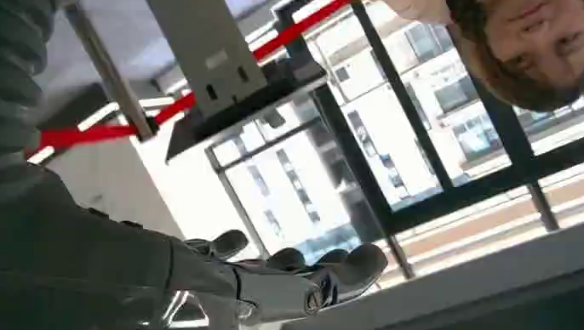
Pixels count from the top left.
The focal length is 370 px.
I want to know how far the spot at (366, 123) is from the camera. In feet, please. 10.3 feet.
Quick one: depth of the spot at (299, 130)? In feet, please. 10.8 feet.
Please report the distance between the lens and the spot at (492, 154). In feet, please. 9.7 feet.
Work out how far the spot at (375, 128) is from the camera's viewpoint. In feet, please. 10.3 feet.
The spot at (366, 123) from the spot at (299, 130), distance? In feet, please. 1.9 feet.
